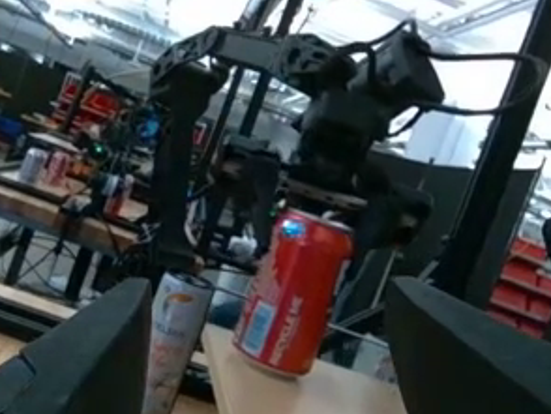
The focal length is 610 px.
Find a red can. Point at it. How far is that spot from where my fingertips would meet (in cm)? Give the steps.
Where the fingertips would meet: pixel (276, 308), depth ≈ 11.0 cm
Red can: pixel (300, 272), depth ≈ 45.3 cm
Ahead = object depth - fingertip depth = 45.3 - 11.0 = 34.3 cm
Right of the fingertips ≈ 5.0 cm
Down from the fingertips ≈ 3.3 cm
Distance = √(ahead² + right² + down²) = √(34.3² + 5.0² + 3.3²) = 34.8 cm
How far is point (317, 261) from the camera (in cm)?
45.2
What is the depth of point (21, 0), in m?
5.44
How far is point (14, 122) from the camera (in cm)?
545.5
